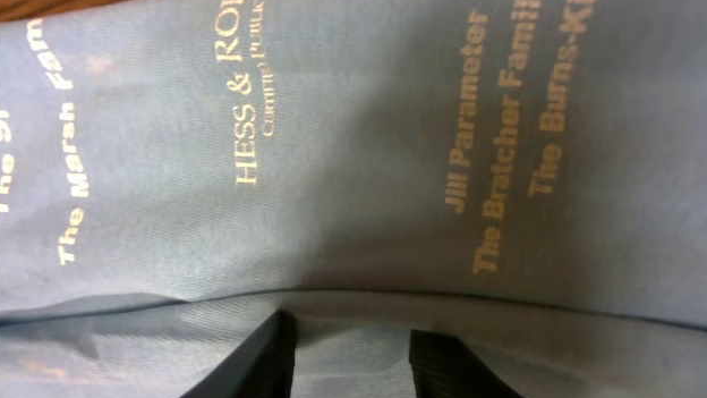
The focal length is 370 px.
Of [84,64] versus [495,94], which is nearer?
[495,94]

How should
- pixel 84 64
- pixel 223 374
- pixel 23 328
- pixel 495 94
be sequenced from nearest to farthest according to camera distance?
pixel 223 374 < pixel 495 94 < pixel 84 64 < pixel 23 328

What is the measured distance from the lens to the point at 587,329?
0.292ft

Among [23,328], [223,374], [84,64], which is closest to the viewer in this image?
[223,374]

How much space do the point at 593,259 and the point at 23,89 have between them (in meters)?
0.172

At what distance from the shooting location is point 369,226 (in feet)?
0.323

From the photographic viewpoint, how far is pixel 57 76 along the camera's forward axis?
0.111 m

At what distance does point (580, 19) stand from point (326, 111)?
0.194 ft

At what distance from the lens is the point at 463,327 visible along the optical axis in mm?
93

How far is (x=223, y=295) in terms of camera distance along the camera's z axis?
11.1 cm

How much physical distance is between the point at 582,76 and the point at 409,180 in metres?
0.044

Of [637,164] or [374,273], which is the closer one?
[637,164]

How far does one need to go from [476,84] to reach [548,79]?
0.050 feet

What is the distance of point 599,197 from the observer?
8.3 cm

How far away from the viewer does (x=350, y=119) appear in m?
0.094

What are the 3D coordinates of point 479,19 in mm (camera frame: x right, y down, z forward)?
(27, -39, 79)

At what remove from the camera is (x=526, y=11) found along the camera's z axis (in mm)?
76

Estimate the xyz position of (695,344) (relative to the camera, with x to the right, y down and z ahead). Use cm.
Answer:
(7.8, 3.3, 8.4)

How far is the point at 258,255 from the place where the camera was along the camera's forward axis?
0.106 meters

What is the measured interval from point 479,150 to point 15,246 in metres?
0.156

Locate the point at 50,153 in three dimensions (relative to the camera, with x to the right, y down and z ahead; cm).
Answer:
(-10.3, -1.5, 12.2)

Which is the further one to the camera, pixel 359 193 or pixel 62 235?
pixel 62 235

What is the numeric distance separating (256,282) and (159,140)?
0.053m
